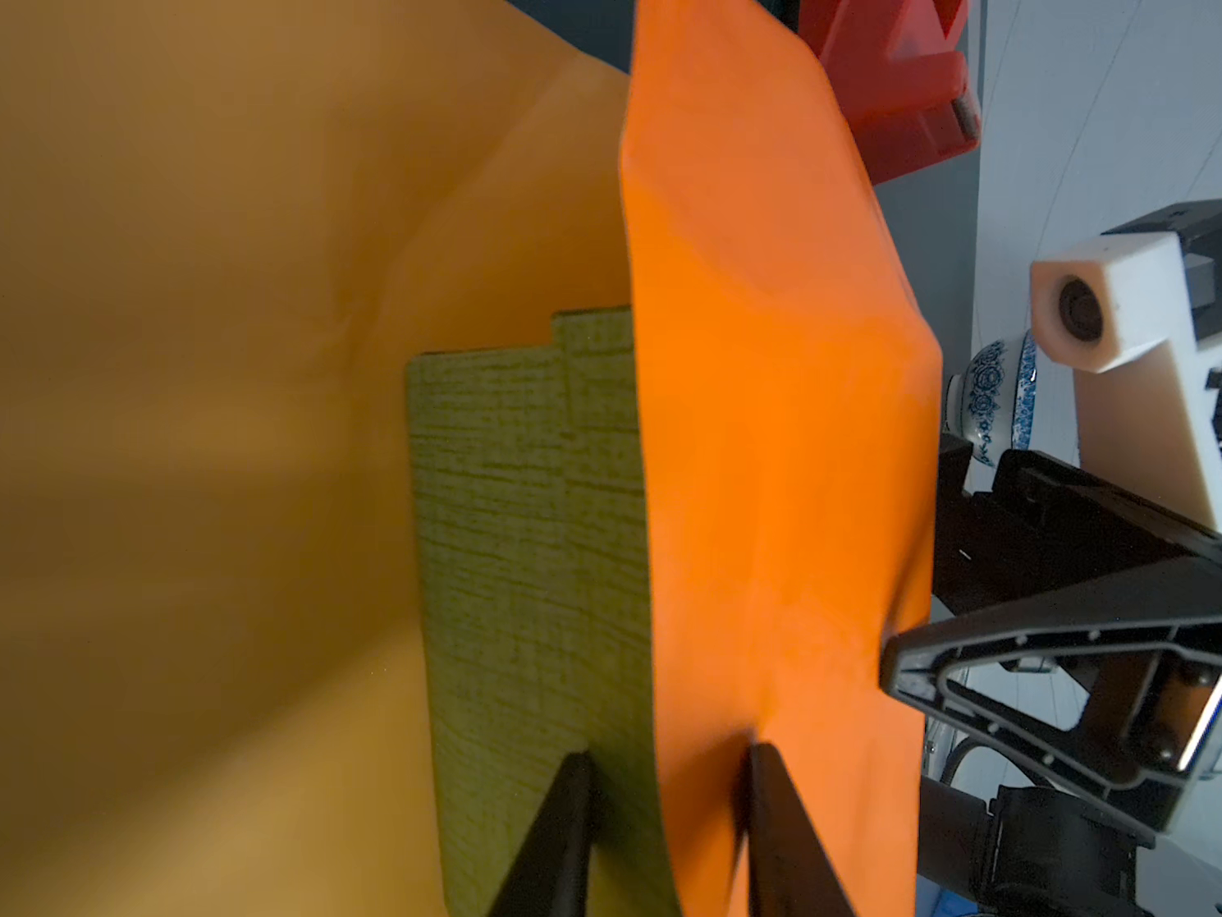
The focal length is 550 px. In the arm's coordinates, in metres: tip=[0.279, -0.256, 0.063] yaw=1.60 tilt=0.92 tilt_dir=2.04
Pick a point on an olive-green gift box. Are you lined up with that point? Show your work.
Olive-green gift box: at (527, 554)
Going straight down, the gripper lands at: (653, 792)
Error right in the image ≈ -0.011 m
Error up in the image ≈ 0.038 m
Image right, in the arm's axes = (cos(yaw), sin(yaw)) = (cos(1.60), sin(1.60)) = (-0.029, 1.000)
Image up, in the arm's axes = (-sin(yaw), cos(yaw)) = (-1.000, -0.029)
Move = error right × image right + error up × image up = -0.011 × (-0.029, 1.000) + 0.038 × (-1.000, -0.029) = (-0.038, -0.012) m
Target = tip + move = (0.279, -0.256) + (-0.038, -0.012) = (0.241, -0.268) m
Distance to move = √((-0.038)² + (-0.012)²) = 0.040 m
Lined up (within 0.02 m)? 0.040 ≥ 0.02, so no
